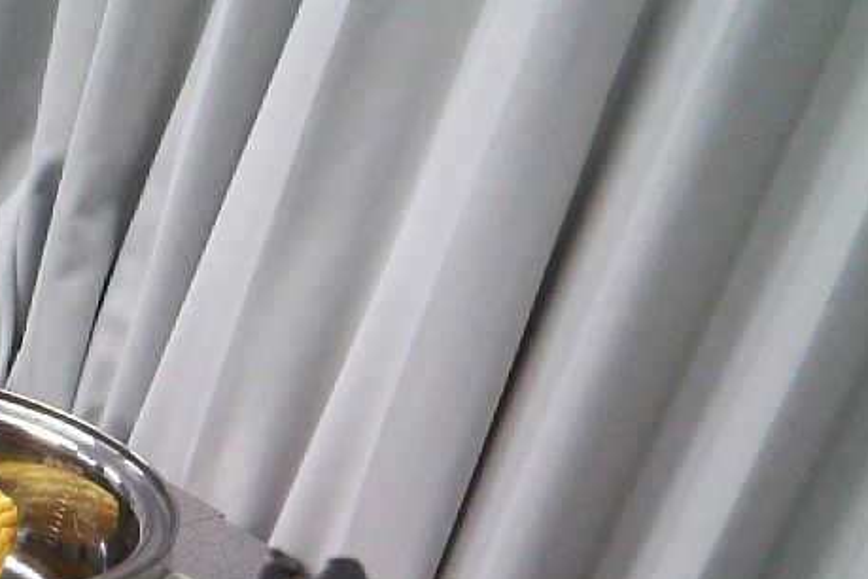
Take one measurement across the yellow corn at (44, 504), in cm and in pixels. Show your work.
True size: about 4.1 cm
Edge pixels: (32, 530), (63, 467)
Size in the image = sqrt((63 - 32)^2 + (530 - 467)^2) = 70 px
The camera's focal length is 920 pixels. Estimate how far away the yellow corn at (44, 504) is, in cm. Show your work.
Distance from the camera = focal length * true size / size in the image = 920 * 4.1 / 70 = 53.9 cm
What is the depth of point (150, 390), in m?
0.89
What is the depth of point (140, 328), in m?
0.88
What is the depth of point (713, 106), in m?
0.65
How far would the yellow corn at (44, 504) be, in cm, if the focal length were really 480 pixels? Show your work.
Distance from the camera = focal length * true size / size in the image = 480 * 4.1 / 70 = 28.1 cm
